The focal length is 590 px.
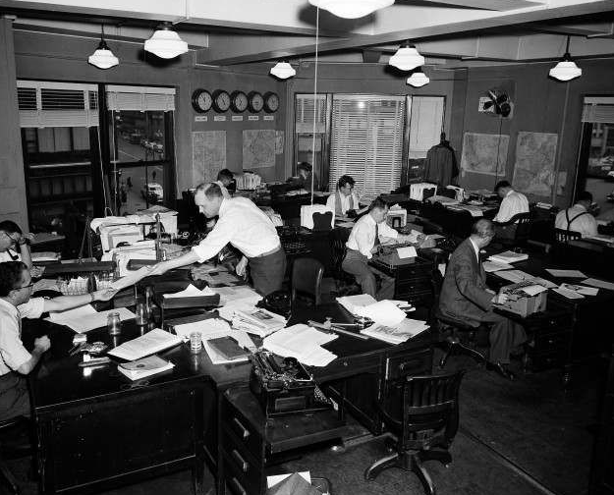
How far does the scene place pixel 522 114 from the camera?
10.9 meters

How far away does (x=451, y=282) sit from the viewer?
18.7 feet

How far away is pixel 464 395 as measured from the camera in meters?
5.30

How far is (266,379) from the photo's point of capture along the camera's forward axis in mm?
3149

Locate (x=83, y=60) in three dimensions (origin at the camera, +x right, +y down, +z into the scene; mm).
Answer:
(-3252, -2717, 8509)

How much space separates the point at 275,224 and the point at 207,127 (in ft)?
12.2

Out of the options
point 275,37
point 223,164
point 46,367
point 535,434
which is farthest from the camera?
point 223,164

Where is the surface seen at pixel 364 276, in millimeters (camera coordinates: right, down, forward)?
(656, 328, 6637)

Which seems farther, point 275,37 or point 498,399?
point 275,37

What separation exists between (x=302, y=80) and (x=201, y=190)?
23.5 ft

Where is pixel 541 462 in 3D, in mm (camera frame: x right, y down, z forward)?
(1748, 1598, 4362)

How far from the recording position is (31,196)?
27.5 ft

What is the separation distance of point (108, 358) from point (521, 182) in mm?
9307

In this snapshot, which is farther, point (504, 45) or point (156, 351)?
point (504, 45)

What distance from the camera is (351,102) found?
1215cm

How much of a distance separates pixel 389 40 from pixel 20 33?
5.00m

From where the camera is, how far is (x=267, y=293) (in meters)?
5.49

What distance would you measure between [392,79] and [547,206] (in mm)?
4149

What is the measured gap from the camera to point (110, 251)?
5343mm

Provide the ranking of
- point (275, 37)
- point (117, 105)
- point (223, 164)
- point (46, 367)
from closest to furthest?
point (46, 367) < point (275, 37) < point (117, 105) < point (223, 164)

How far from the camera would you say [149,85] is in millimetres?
9557

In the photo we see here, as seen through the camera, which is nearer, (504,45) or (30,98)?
(30,98)

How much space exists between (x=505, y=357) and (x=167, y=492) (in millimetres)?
3451
